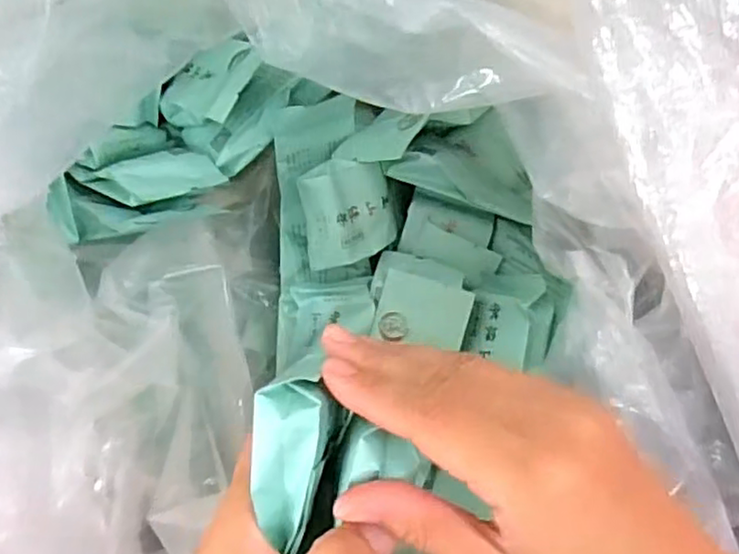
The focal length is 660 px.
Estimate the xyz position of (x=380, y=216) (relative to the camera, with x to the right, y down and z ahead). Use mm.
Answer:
(7, -38, 414)

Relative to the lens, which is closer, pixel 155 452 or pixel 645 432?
pixel 645 432

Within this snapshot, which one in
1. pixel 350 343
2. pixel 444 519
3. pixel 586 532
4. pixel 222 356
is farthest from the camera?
pixel 222 356

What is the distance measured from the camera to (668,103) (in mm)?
202

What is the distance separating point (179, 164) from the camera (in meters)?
0.38

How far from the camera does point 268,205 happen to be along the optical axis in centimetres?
41.6

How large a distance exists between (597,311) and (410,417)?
4.82 inches

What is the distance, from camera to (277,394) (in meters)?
0.23

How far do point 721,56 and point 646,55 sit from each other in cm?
2.2

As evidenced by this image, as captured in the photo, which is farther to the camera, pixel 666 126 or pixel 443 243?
pixel 443 243

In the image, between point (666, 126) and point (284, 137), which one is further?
point (284, 137)

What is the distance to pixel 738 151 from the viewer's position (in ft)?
0.68

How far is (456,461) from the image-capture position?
0.660 feet

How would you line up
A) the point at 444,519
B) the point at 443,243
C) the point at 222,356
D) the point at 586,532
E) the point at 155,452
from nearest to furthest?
1. the point at 586,532
2. the point at 444,519
3. the point at 155,452
4. the point at 222,356
5. the point at 443,243

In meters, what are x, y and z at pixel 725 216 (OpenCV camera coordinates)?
(0.112, -0.019, 0.210)

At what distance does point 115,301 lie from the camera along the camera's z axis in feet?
1.14

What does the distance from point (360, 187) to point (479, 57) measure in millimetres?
188

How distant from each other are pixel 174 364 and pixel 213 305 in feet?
0.14

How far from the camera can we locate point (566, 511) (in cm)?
19.1

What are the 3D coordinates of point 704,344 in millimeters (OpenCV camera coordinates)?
(109, 22, 217)

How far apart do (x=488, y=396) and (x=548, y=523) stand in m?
0.04

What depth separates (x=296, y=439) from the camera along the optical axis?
0.757ft

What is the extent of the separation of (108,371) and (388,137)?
206 mm
